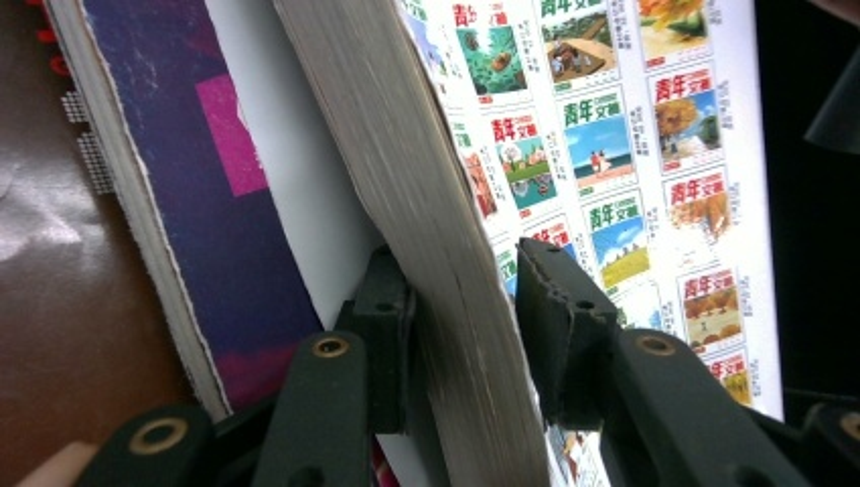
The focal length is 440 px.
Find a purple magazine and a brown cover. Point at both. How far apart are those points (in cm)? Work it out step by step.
Purple magazine: at (254, 315), depth ≈ 8.5 cm
Brown cover: at (90, 368), depth ≈ 8.4 cm
Difference across the image ≈ 3.3 cm
Depth difference = 8.5 − 8.4 = 0.1 cm
Total distance = √(difference across the image² + depth difference²) = √(3.3² + 0.1²) = 3.3 cm
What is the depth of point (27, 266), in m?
0.081
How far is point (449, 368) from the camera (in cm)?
8.7
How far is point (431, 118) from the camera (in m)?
0.074
